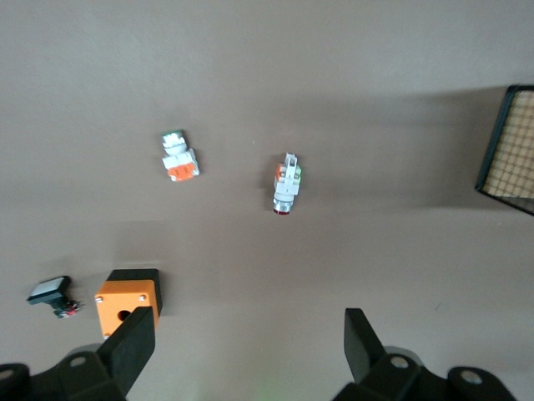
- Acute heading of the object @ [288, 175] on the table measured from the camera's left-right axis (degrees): 80 degrees
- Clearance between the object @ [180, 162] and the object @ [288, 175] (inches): 4.0 inches
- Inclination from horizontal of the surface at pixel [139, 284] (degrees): 87 degrees
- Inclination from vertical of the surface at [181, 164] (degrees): 87 degrees
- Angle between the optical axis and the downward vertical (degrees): 20 degrees
